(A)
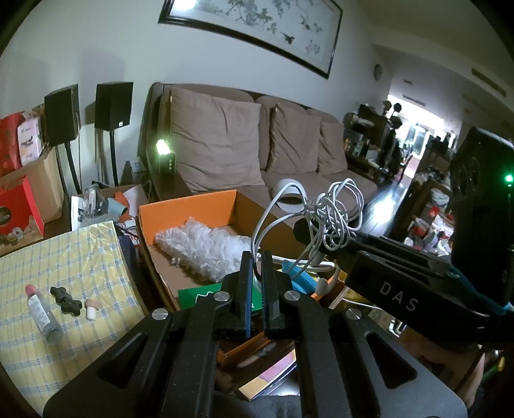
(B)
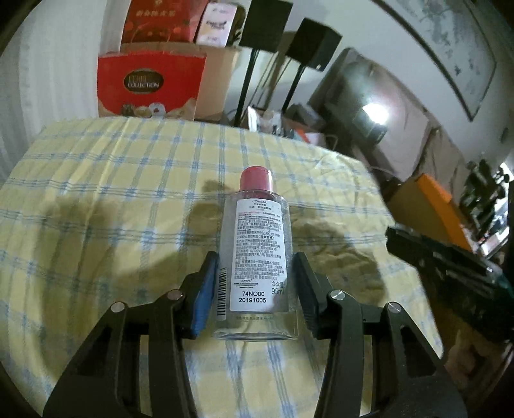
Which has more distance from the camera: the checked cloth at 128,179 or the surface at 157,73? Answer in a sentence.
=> Of the pair the surface at 157,73 and the checked cloth at 128,179, the one farther out is the surface at 157,73.
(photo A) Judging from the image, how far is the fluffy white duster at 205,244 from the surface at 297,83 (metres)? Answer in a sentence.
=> Measured in 3D, the distance from the fluffy white duster at 205,244 to the surface at 297,83 is 1.69 m.
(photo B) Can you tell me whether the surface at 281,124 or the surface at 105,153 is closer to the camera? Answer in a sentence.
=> Comparing how far the surface at 281,124 and the surface at 105,153 are from the camera, the nearer is the surface at 105,153.
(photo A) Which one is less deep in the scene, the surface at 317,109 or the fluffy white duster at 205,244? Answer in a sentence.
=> Of the surface at 317,109 and the fluffy white duster at 205,244, the shallower in depth is the fluffy white duster at 205,244.
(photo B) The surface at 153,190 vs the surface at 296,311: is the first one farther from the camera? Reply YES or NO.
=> YES
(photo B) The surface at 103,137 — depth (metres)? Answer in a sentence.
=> Along the camera's viewing axis, the surface at 103,137 is 0.19 m out.
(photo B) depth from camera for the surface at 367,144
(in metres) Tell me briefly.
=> The depth of the surface at 367,144 is 0.56 m.
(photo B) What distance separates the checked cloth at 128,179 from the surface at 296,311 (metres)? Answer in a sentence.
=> Measured in 3D, the distance from the checked cloth at 128,179 to the surface at 296,311 is 0.18 m.
